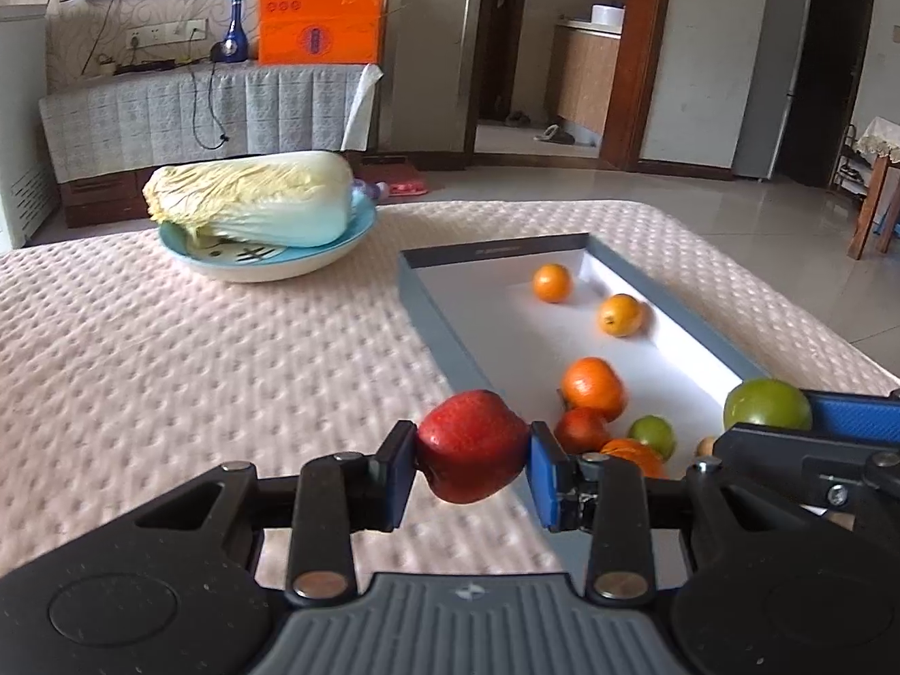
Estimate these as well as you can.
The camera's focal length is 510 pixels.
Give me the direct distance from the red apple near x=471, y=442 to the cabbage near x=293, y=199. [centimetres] 32.0 centimetres.
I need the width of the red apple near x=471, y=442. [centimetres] 3.1 centimetres.
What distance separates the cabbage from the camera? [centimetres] 39.1 centimetres.
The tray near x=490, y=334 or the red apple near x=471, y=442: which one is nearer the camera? The red apple.
